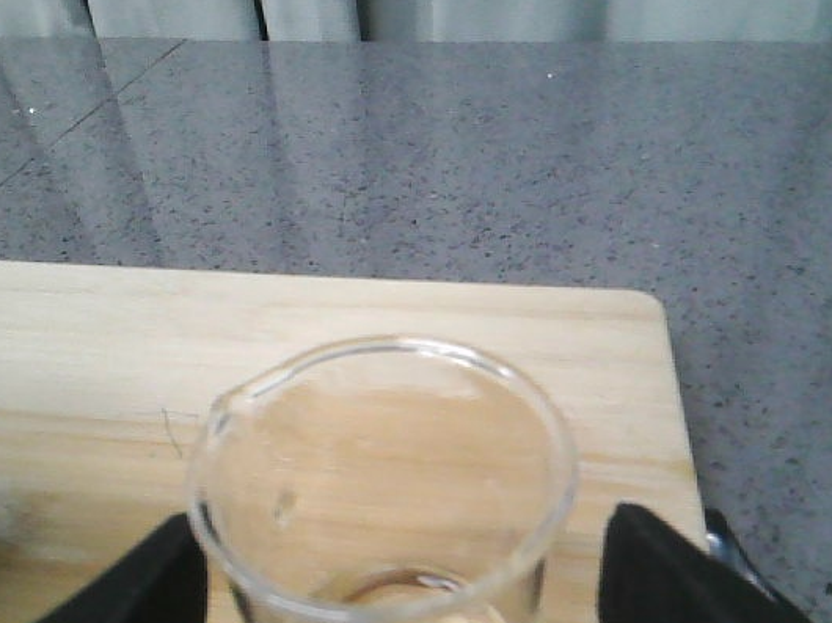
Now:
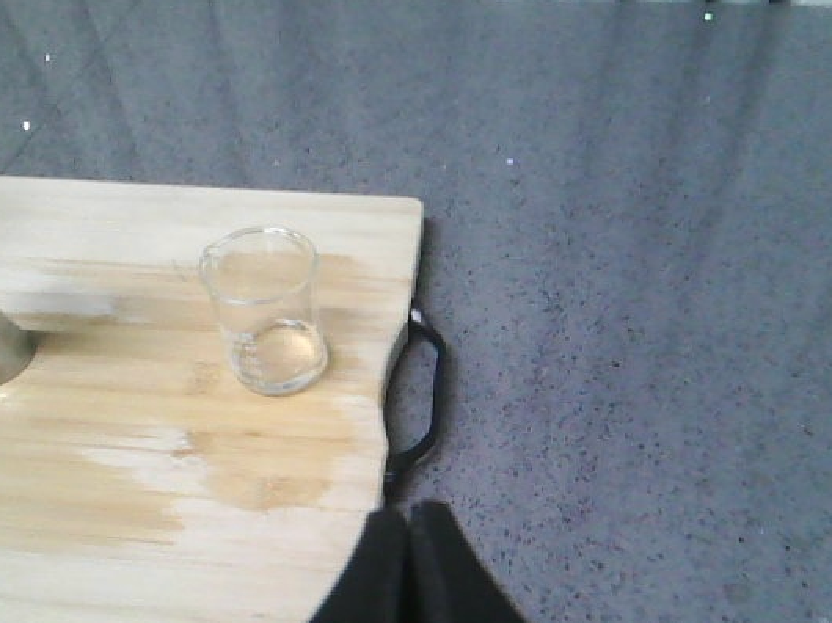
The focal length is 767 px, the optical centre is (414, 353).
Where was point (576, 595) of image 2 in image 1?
out of view
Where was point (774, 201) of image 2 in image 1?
out of view
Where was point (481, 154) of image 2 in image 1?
[713, 227]
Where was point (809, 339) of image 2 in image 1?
out of view
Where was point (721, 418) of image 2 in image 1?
out of view
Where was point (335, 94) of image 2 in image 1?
[449, 149]
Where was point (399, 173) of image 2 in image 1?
[577, 256]
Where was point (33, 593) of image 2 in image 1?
out of view
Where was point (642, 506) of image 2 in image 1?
out of view
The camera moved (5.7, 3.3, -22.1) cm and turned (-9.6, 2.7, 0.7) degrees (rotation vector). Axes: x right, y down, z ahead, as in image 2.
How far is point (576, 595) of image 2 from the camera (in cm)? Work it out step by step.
Same point in image 1: out of view, so can't triangulate
Depth by eye ≈ 29.8 cm
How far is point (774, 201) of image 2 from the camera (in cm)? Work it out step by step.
Same point in image 1: out of view, so can't triangulate
Depth by eye ≈ 47.1 cm
